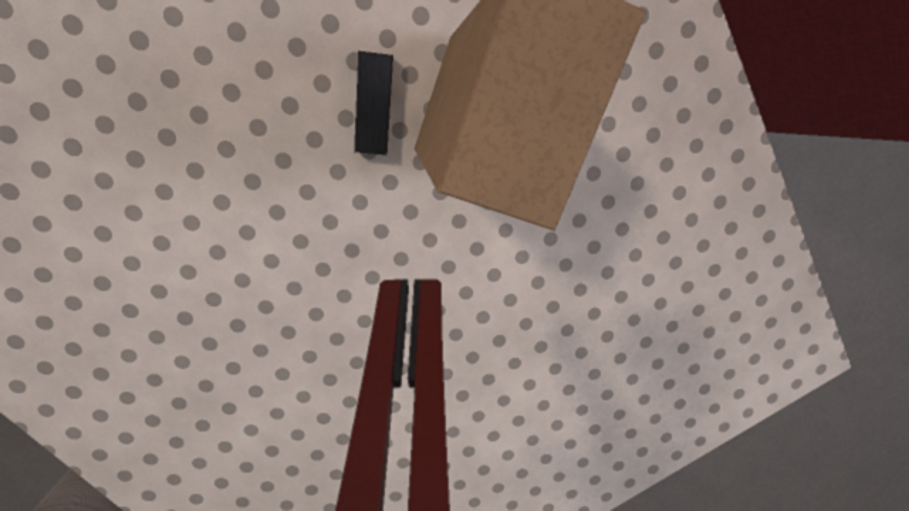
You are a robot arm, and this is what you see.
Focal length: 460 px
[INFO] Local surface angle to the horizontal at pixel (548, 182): 0 deg
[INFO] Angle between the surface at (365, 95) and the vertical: 89 deg
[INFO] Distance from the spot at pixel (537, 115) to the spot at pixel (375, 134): 6.1 inches
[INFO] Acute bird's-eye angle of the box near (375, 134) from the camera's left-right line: 84 deg
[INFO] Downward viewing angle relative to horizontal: 71 deg
